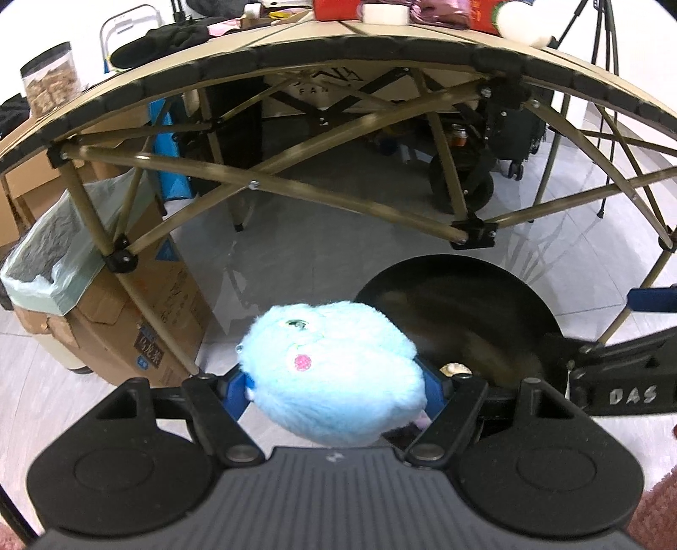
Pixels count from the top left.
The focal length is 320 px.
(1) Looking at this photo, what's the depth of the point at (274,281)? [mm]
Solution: 695 mm.
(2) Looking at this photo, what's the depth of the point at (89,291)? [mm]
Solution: 294 mm.
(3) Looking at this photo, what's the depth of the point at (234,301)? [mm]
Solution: 664 mm.
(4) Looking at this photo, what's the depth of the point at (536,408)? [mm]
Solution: 78 mm.
